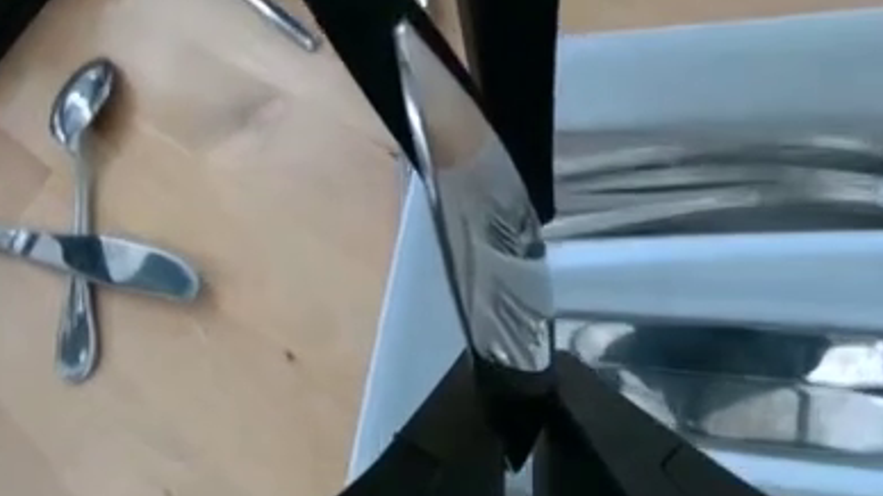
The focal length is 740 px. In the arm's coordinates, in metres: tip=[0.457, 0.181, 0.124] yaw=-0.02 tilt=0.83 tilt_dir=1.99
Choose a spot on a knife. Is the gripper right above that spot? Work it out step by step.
Knife: at (465, 185)
Where the gripper would land: (523, 377)
Offset right in the image: about 0.005 m (as if seen from straight overhead; perspective puts the point's pixel left of the landing spot)
Offset up in the image: about 0.016 m
Image right, in the arm's axes = (cos(yaw), sin(yaw)) = (cos(-0.02), sin(-0.02)) = (1.000, -0.020)
Image up, in the arm's axes = (-sin(yaw), cos(yaw)) = (0.020, 1.000)
Move = offset right * image right + offset up * image up = 0.005 * (1.000, -0.020) + 0.016 * (0.020, 1.000) = (0.005, 0.016) m
New position = tip + move = (0.457, 0.181) + (0.005, 0.016) = (0.462, 0.197) m
Distance to move = sqrt(0.005^2 + 0.016^2) = 0.017 m
Lined up (within 0.02 m)? 0.017 < 0.02, so yes
